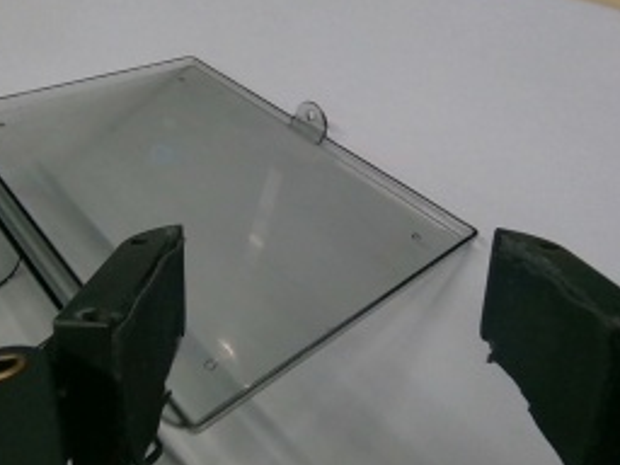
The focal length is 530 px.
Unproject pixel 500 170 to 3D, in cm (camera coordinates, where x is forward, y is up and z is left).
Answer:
(21.9, 2.5, -7.7)

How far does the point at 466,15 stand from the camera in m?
0.290

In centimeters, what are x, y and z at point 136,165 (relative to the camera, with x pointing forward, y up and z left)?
(23.9, 3.1, 8.0)

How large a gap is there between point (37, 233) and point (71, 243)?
0.053 m

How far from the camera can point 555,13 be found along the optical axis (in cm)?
28.4

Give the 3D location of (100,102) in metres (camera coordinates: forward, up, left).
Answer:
(0.272, 0.069, 0.111)

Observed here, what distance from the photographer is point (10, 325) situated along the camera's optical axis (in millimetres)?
190

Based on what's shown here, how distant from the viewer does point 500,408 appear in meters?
0.161

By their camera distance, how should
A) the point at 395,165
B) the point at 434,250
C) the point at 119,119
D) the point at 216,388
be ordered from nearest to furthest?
the point at 216,388
the point at 434,250
the point at 395,165
the point at 119,119

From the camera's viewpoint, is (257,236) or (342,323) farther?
(257,236)

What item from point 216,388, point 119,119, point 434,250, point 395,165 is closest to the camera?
point 216,388

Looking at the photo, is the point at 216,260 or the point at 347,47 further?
the point at 347,47

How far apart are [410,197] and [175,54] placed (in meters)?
0.166

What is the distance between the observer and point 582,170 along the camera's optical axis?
21.5cm

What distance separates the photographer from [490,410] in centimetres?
16.1

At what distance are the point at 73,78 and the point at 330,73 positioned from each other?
5.73 inches

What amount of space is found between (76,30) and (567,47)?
0.283m

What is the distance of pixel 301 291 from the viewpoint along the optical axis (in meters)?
0.191

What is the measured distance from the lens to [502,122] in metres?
0.236

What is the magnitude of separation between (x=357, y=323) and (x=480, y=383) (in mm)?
43

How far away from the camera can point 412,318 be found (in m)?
0.181

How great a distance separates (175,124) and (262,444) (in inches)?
6.30

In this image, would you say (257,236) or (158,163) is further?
(158,163)
